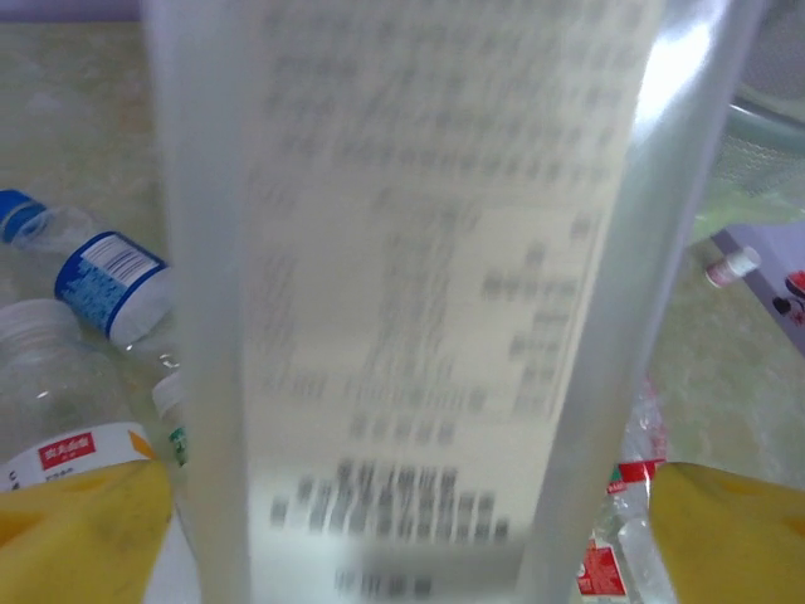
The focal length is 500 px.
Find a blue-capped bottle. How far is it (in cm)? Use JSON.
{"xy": [116, 283], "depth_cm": 27.9}
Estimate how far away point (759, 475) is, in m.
0.472
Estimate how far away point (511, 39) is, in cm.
4.6
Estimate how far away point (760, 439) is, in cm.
49.5
